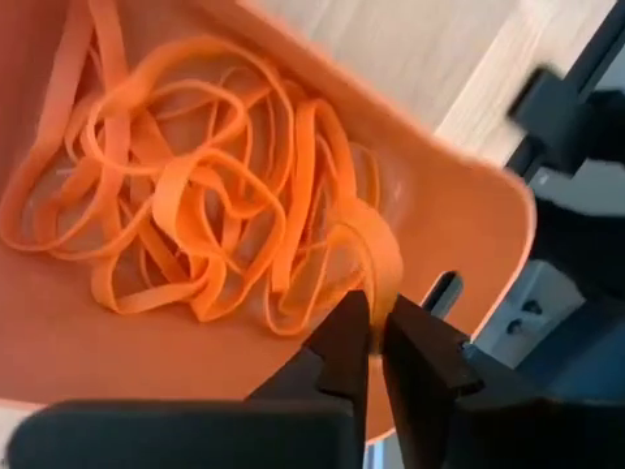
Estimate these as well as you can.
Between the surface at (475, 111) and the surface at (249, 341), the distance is 13.1 centimetres.
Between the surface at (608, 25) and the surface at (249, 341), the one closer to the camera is the surface at (249, 341).
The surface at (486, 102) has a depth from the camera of 17.5 centimetres.
